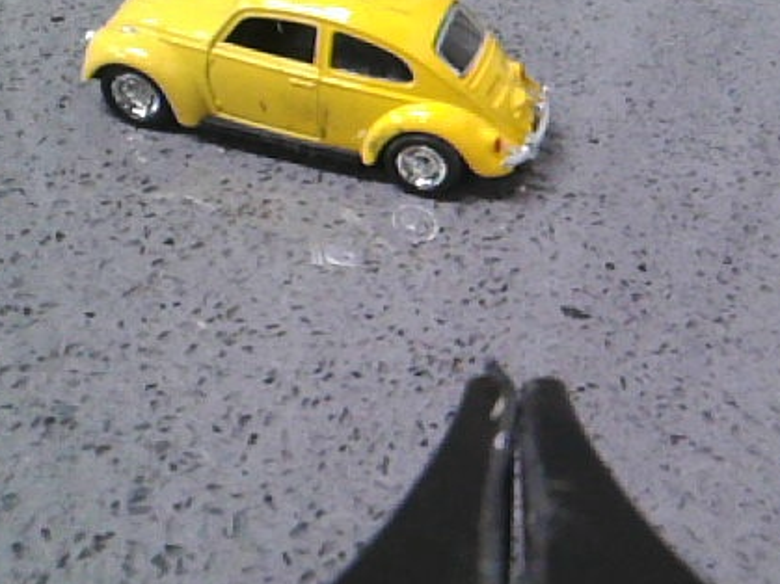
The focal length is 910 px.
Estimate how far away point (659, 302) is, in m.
0.20
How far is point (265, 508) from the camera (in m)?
0.14
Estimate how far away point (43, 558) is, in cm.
13.4
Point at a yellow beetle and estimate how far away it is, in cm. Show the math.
Position in the image: (337, 49)
Edge pixels: (122, 8), (549, 111)
Span in pixels = sqrt((549 - 122)^2 + (111 - 8)^2) = 439 px
True span ≈ 10.3 cm
Distance from the camera = focal length * true span / span in pixels = 910 * 10.3 / 439 = 21.4 cm
